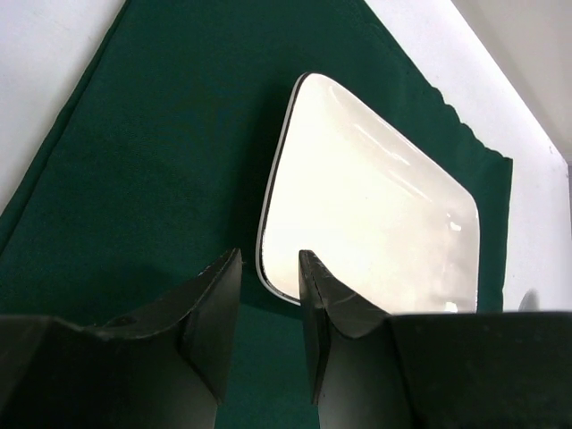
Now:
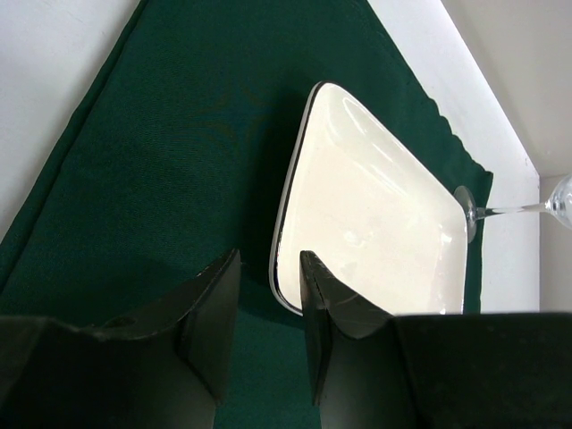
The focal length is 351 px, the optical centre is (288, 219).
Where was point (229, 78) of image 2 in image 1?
[214, 74]
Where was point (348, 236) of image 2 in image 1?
[344, 226]
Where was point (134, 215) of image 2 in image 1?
[119, 206]
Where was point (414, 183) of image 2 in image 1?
[415, 172]
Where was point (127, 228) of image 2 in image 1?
[112, 218]
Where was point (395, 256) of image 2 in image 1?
[398, 247]
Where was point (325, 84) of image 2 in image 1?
[310, 75]
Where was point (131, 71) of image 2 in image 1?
[114, 71]
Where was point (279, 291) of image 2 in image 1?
[266, 278]
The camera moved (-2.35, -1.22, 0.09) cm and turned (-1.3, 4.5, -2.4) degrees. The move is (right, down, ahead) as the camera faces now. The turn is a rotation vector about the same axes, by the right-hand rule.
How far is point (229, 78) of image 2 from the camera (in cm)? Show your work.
In image 1: (214, 74)
Lens distortion: small
Corrected for the turn = (214, 74) rotated by (1.3, -4.5, 2.4) degrees = (190, 58)
Disparity in x = 190 − 229 = -39 px
Pixels from centre = 190 − 288 = -98 px
Depth = (focal length × move right − pixels from centre × move ahead) ÷ disparity = (351 × (-2.35) − (-98) × 0.09) ÷ (-39) = (-824.85 − (-8.82)) ÷ (-39) = -816.03 ÷ (-39) = 20.9 cm
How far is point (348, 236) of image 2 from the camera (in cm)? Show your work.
In image 1: (344, 226)
Lens distortion: small
Corrected for the turn = (344, 226) rotated by (1.3, -4.5, 2.4) degrees = (316, 220)
Disparity in x = 316 − 348 = -32 px
Pixels from centre = 316 − 288 = 28 px
Depth = (focal length × move right − pixels from centre × move ahead) ÷ disparity = (351 × (-2.35) − 28 × 0.09) ÷ (-32) = (-824.85 − 2.52) ÷ (-32) = -827.37 ÷ (-32) = 25.9 cm
